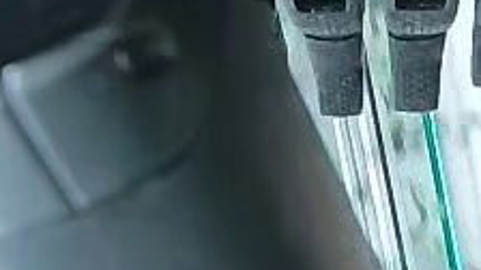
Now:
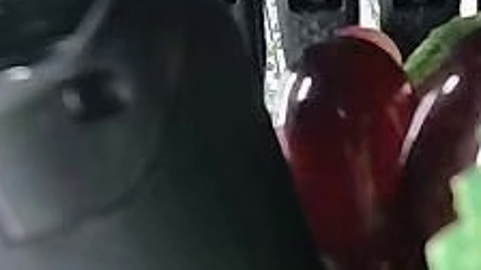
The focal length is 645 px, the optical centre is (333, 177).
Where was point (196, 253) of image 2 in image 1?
moved
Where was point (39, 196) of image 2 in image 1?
moved
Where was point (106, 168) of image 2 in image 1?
moved
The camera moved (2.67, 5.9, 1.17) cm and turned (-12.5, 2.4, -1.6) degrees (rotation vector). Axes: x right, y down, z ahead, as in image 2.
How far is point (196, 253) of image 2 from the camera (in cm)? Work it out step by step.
Match in image 1: it moved, so can't triangulate
Depth by eye ≈ 6.4 cm
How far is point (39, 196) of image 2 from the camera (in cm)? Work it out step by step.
Match in image 1: it moved, so can't triangulate
Depth by eye ≈ 5.7 cm
